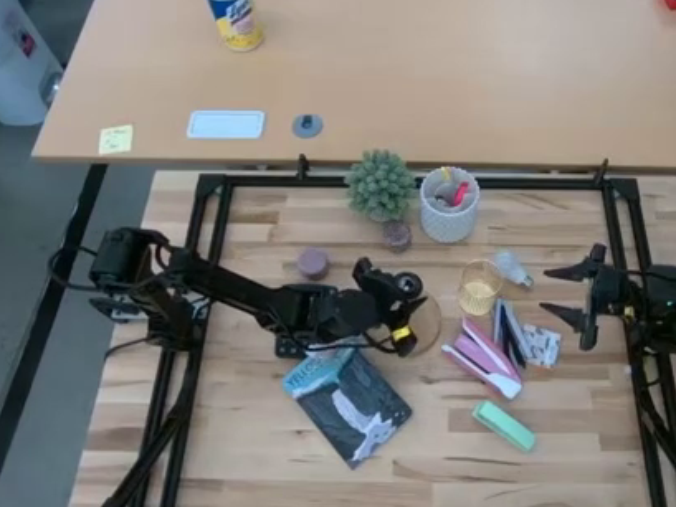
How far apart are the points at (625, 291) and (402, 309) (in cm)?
37.2
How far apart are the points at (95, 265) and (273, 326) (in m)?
0.25
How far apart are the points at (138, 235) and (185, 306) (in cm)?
23.5
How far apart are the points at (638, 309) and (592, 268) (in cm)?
10.1
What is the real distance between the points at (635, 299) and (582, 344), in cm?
11.4
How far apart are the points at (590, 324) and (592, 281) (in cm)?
9.2
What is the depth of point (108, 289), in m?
0.69
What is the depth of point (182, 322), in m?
0.91
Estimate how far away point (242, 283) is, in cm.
75.6
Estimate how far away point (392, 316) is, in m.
0.89
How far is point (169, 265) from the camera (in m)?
0.69
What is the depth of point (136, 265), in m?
0.70
